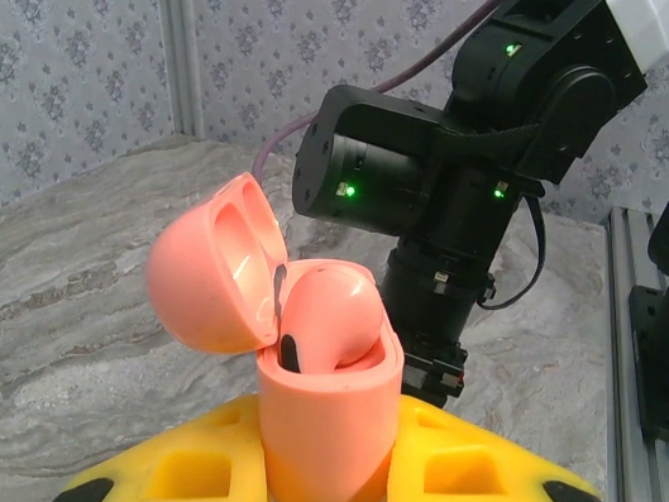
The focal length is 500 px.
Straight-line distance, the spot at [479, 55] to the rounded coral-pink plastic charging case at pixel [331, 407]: 244 mm.
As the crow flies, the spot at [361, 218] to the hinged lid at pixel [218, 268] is 201 mm.
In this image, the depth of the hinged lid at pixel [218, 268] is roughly 60 mm.
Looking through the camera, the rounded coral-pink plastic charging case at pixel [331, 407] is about 63 mm away.
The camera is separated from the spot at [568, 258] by 578 mm.
